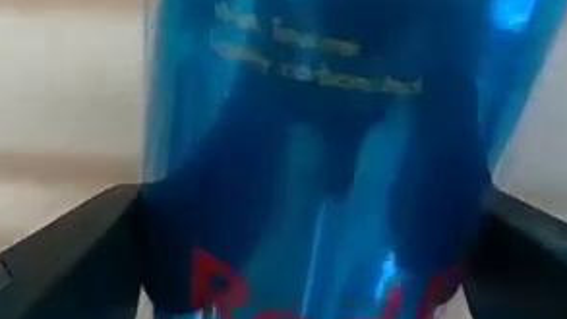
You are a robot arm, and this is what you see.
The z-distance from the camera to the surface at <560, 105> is 10.7 cm.
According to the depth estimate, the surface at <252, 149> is 7.6 cm from the camera.
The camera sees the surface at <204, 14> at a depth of 7.2 cm.
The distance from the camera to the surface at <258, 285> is 8.4 cm.
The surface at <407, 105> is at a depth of 7.3 cm.
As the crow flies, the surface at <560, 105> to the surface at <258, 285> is 6.0 cm.
